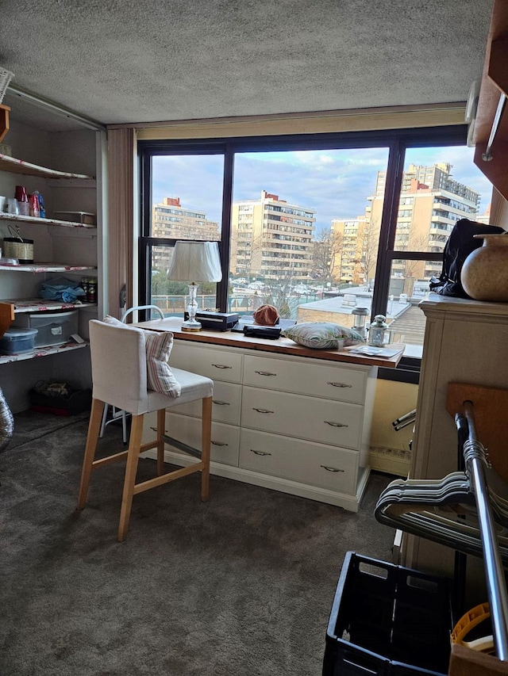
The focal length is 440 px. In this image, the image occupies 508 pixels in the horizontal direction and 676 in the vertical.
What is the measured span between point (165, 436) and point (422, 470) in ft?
5.75

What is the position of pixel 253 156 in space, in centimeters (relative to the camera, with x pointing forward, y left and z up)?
(324, 0, 135)

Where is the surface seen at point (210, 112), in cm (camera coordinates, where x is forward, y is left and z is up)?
(297, 29, 154)

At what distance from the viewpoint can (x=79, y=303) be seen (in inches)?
143

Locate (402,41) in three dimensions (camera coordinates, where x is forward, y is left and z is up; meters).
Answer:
(1.88, -0.64, 1.28)

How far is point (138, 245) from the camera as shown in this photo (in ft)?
11.8

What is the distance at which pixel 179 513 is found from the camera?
2.36 m

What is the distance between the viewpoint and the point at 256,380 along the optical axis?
2.61 metres

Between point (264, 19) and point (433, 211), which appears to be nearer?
point (264, 19)

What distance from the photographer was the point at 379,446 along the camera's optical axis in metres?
2.98

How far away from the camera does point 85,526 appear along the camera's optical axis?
2191mm

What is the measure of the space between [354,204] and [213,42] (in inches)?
55.3

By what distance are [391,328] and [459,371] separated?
1.74m

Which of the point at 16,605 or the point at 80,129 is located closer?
the point at 16,605

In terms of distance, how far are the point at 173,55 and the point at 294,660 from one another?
2624 millimetres

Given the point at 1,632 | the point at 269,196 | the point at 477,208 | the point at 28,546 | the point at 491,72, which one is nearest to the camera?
the point at 491,72

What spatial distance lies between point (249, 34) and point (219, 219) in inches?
62.4

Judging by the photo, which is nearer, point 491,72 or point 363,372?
point 491,72

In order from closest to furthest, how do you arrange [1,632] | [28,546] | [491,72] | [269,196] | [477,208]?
1. [491,72]
2. [1,632]
3. [28,546]
4. [477,208]
5. [269,196]

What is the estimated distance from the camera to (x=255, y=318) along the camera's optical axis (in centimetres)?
298

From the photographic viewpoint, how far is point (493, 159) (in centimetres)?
154

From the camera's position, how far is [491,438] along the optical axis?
1229mm

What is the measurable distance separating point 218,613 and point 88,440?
1.09 meters
